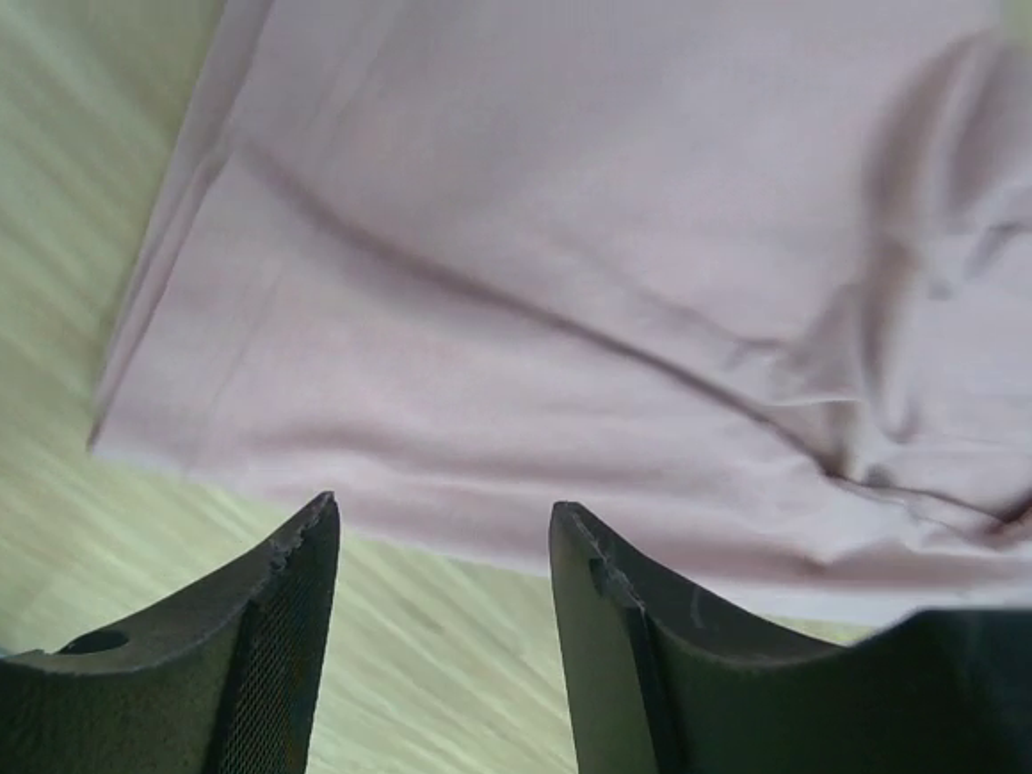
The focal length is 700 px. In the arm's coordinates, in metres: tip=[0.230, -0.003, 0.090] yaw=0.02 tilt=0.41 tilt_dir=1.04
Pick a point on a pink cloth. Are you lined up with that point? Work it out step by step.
Pink cloth: at (678, 266)
Going straight down, the gripper lands at: (390, 358)
Offset right in the image ~ 0.094 m
Offset up in the image ~ 0.025 m
Image right, in the arm's axes = (cos(yaw), sin(yaw)) = (cos(0.02), sin(0.02)) = (1.000, 0.020)
Image up, in the arm's axes = (-sin(yaw), cos(yaw)) = (-0.020, 1.000)
Move = offset right * image right + offset up * image up = 0.094 * (1.000, 0.020) + 0.025 * (-0.020, 1.000) = (0.093, 0.027) m
New position = tip + move = (0.230, -0.003) + (0.093, 0.027) = (0.323, 0.024) m
Length of the move = sqrt(0.093**2 + 0.027**2) = 0.097 m
Lined up (within 0.02 m)? 0.097 >= 0.02, so no
